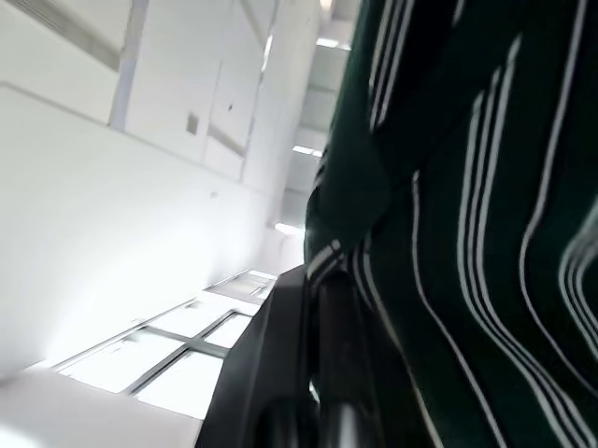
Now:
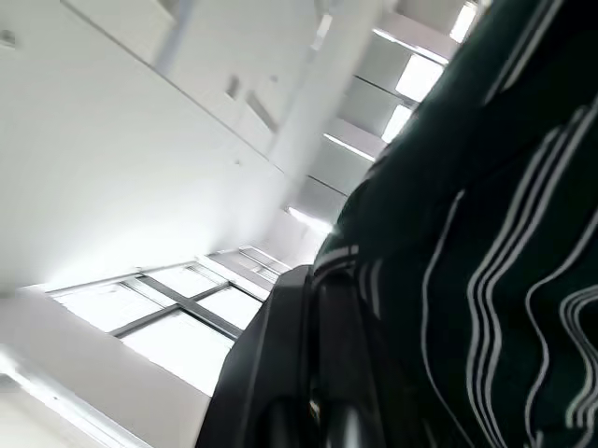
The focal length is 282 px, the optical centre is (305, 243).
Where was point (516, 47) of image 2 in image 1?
moved
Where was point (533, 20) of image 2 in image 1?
moved
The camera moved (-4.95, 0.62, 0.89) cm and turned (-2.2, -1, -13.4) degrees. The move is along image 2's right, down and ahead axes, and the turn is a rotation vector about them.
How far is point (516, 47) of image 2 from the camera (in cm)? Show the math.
Match in image 1: it moved, so can't triangulate
Estimated depth ≈ 10.0 cm
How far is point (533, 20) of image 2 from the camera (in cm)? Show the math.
Match in image 1: it moved, so can't triangulate
Estimated depth ≈ 9.8 cm
